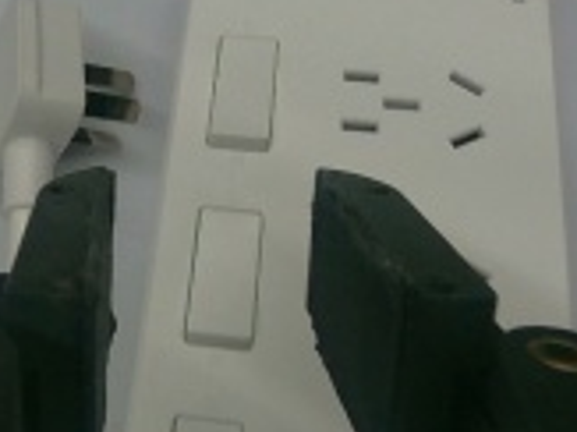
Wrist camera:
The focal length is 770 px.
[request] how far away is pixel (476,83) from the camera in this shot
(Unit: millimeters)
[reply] 181 millimeters
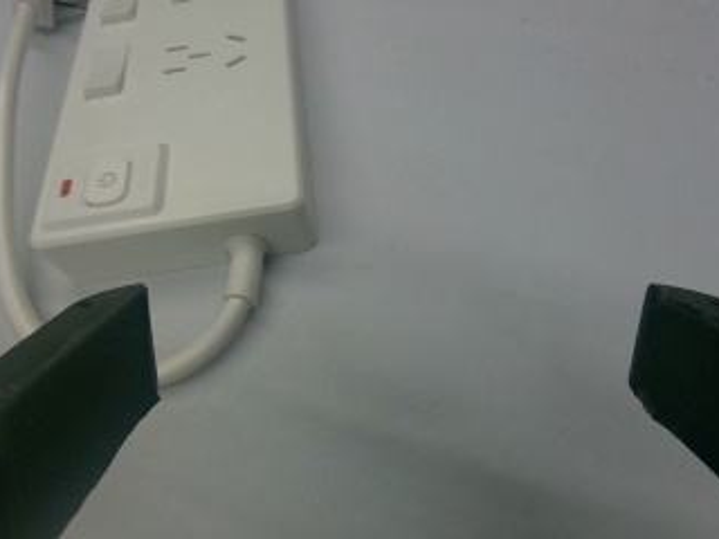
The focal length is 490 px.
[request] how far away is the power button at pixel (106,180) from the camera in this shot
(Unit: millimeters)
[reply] 152 millimeters
